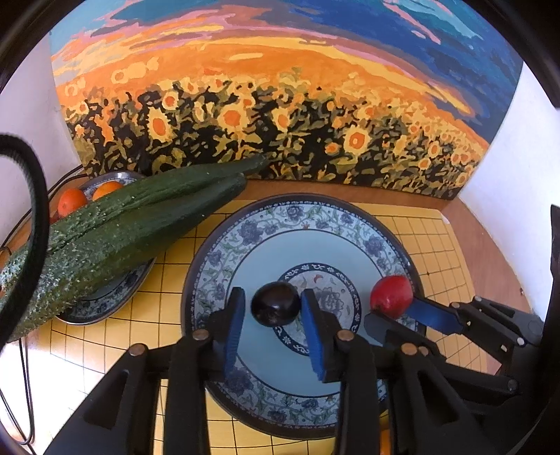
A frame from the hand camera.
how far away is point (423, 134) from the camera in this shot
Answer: The depth is 157 mm.
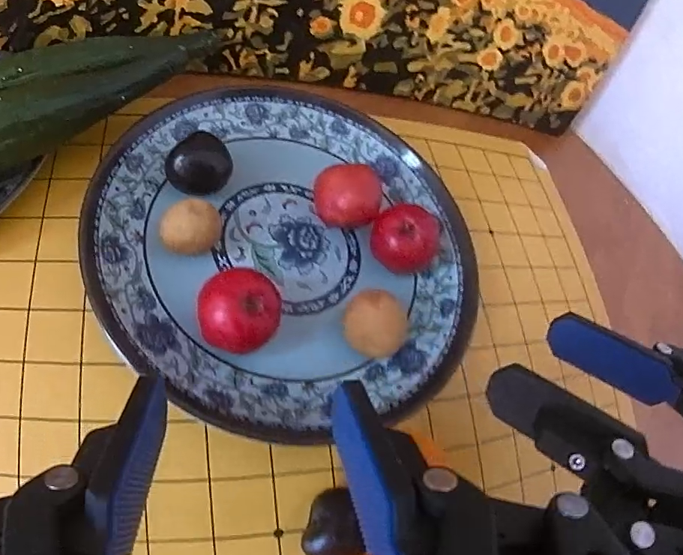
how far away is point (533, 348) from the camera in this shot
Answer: The depth is 231 mm.
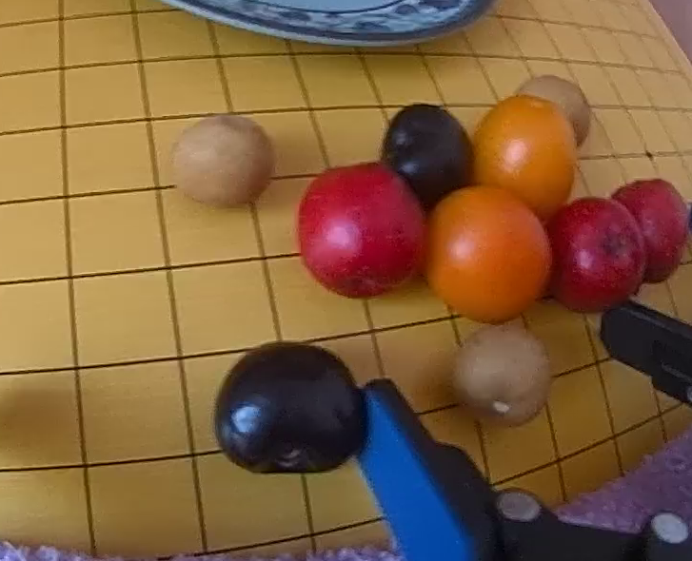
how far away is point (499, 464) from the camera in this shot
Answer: The depth is 142 mm.
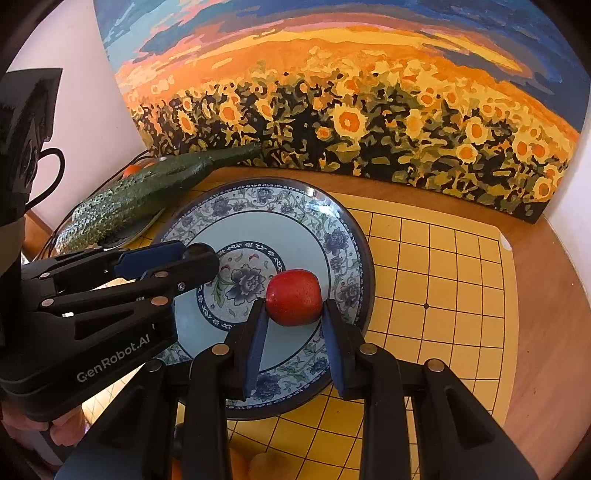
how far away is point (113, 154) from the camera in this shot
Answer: The depth is 270 mm.
